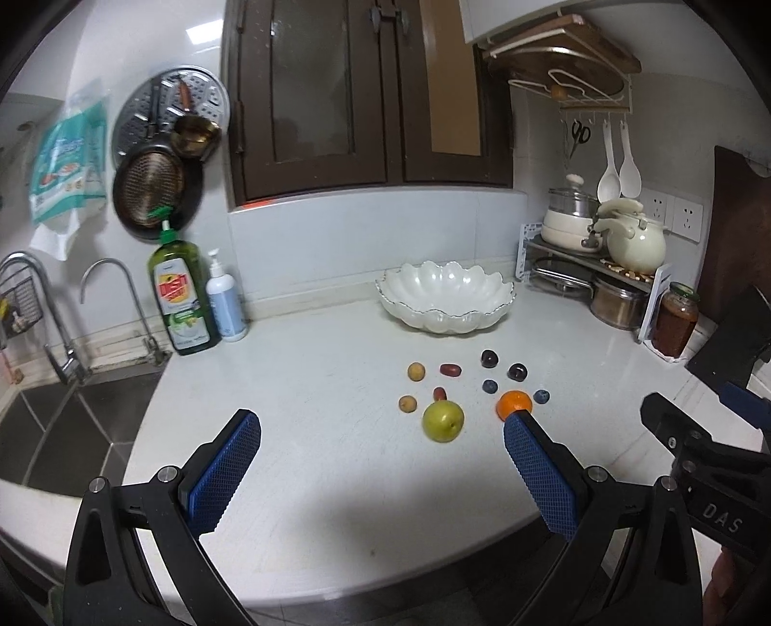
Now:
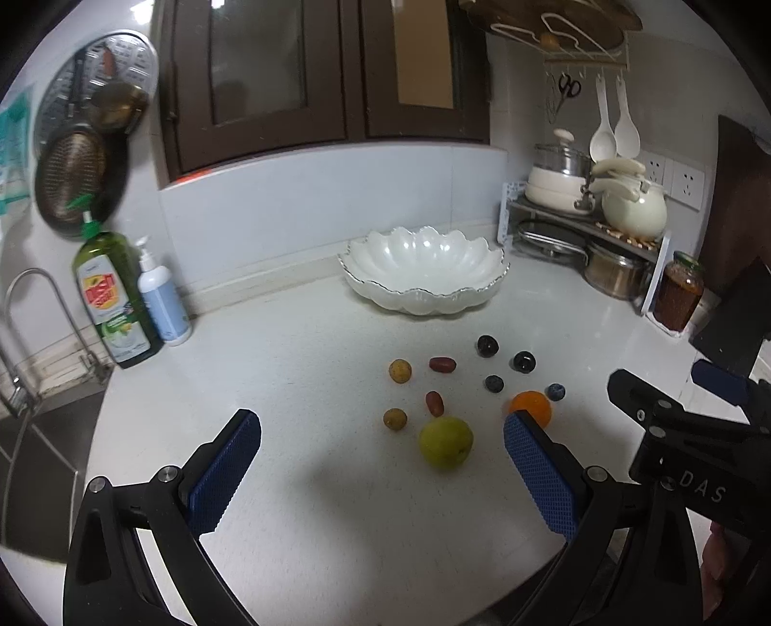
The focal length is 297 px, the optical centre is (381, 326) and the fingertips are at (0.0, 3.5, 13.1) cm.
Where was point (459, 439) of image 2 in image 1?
[452, 416]
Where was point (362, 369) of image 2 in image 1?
[386, 368]
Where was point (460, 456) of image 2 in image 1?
[452, 429]
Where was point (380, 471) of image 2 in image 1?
[391, 440]
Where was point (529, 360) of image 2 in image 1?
[521, 371]
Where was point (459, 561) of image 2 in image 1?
[444, 510]
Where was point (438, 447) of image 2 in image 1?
[435, 420]
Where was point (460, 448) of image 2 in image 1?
[452, 423]
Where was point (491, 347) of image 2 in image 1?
[491, 359]
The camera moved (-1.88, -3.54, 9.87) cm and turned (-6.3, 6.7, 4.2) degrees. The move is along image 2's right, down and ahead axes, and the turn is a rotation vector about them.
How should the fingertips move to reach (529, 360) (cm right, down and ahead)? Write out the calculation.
Same point in image 1: (521, 371)
Lens distortion: small
With the camera's turn undone = (521, 371) rotated by (6.3, -6.7, -4.2) degrees = (481, 328)
Shift in x = 481 - 529 = -48 px
Pixels from centre = 481 - 381 = 100 px
Depth = (focal length * move right - pixels from centre * move ahead) / shift = (297 * (-1.88) - 100 * 9.87) / (-48) = (-558.36 - 987) / (-48) = -1545.36 / (-48) = 32.2 cm
Right of the camera: about 17.7 cm
Down from the camera: about 4.1 cm
From the fingertips = (right, down, depth) - fingertips = (17.7, 4.1, 32.2) - (0.0, 3.5, 13.1) = (17.7, 0.6, 19.1) cm
Between the fingers? no
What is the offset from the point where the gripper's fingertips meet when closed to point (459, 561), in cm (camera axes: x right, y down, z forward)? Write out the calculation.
Same point in image 1: (444, 510)
Lens distortion: too large to triangulate
Depth by eye: about 17.2 cm
Right of the camera: about 6.1 cm
Down from the camera: about 18.4 cm
From the fingertips = (right, down, depth) - fingertips = (6.1, 18.4, 17.2) - (0.0, 3.5, 13.1) = (6.1, 14.9, 4.1) cm
Between the fingers? no
